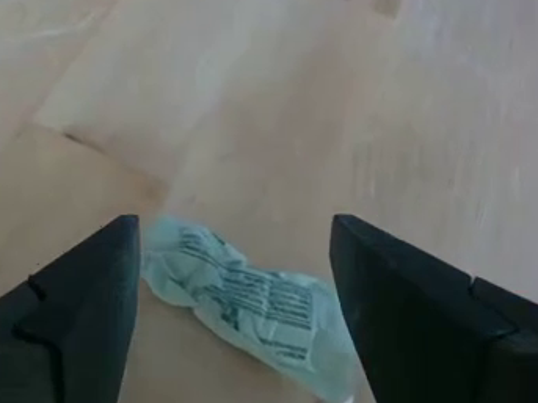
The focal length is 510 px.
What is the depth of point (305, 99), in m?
0.155
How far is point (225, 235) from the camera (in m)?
0.131
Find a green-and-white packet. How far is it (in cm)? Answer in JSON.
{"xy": [270, 309], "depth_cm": 11.6}
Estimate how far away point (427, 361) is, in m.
0.073
